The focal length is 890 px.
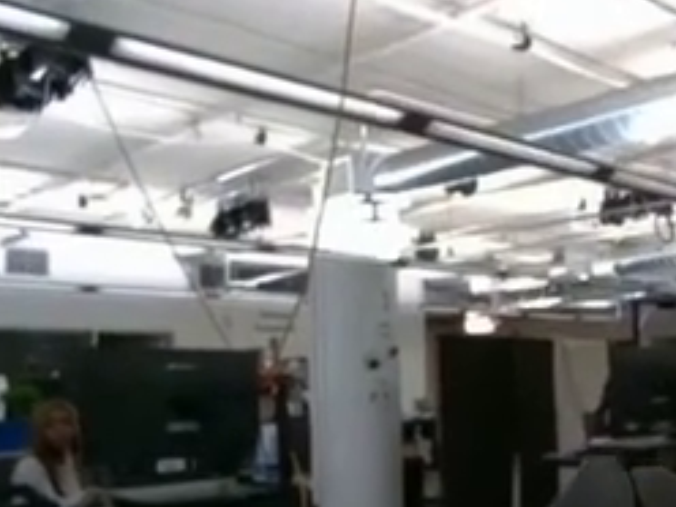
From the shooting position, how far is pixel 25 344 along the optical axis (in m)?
4.628

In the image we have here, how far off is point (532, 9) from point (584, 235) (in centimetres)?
161.7

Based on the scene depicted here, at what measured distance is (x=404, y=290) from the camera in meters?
4.943

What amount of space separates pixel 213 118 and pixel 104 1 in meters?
0.903

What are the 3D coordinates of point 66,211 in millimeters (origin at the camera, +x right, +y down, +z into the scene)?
(-1437, -210, 5407)

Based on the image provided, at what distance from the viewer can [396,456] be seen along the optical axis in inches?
186.52

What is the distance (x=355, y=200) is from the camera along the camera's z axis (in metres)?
5.005

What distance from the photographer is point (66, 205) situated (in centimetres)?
539.6

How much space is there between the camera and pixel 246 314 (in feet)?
16.523

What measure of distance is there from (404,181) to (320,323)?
34.84 inches

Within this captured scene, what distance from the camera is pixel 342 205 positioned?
197.21 inches

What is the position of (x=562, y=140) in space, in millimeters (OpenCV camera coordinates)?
(1012, -519, 3965)

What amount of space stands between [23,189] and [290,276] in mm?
1470

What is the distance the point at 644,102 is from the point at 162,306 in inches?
109.50

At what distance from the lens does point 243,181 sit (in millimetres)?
5068

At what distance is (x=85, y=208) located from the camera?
541.8 centimetres

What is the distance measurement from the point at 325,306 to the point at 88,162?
4.553 ft

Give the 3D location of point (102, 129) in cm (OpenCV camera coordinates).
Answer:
(-105.7, -56.3, 460.7)
